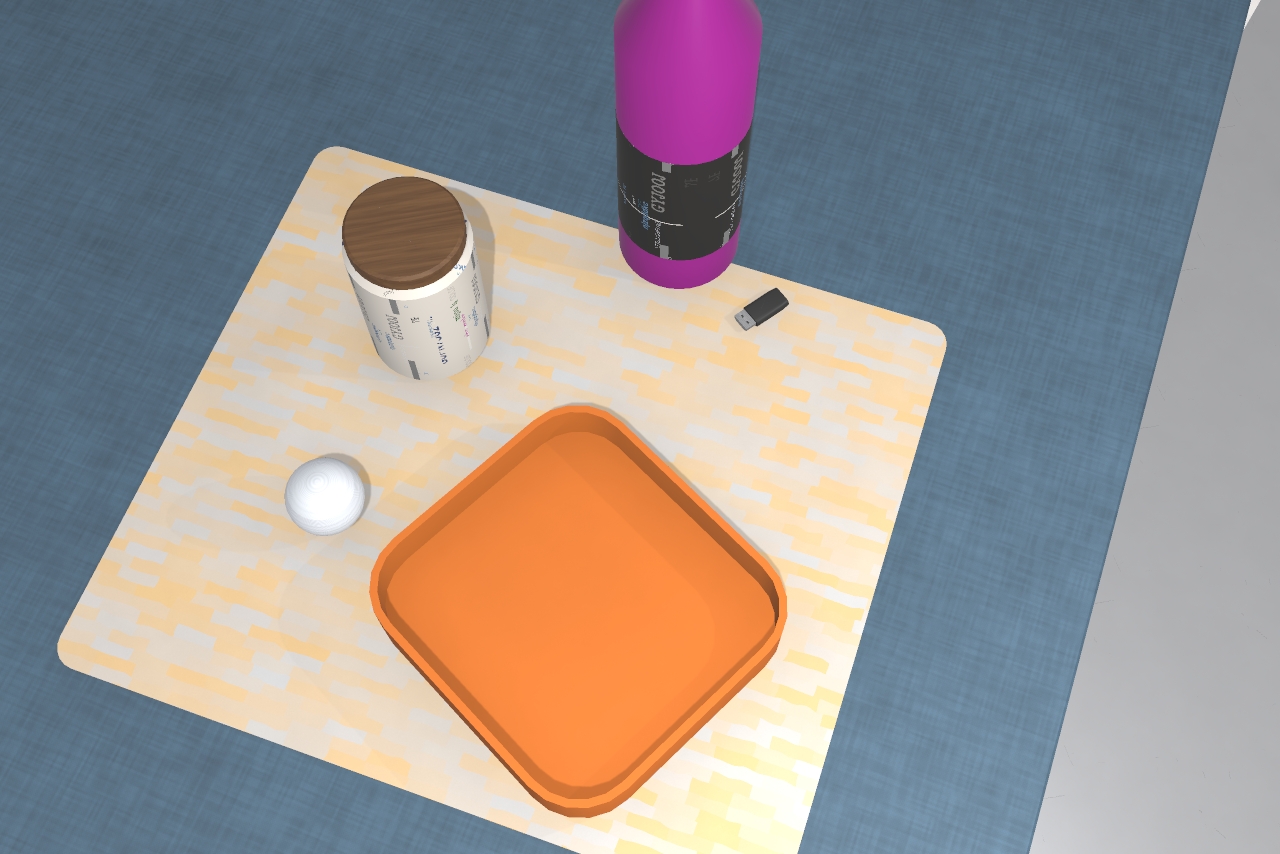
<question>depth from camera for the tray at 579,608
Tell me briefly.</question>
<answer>The tray at 579,608 is at a depth of 94.2 cm.</answer>
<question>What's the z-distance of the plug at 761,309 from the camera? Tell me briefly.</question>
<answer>The range from the camera to the plug at 761,309 is 102.8 cm.</answer>
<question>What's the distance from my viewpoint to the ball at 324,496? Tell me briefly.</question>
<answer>The ball at 324,496 has a depth from the camera of 92.4 cm.</answer>
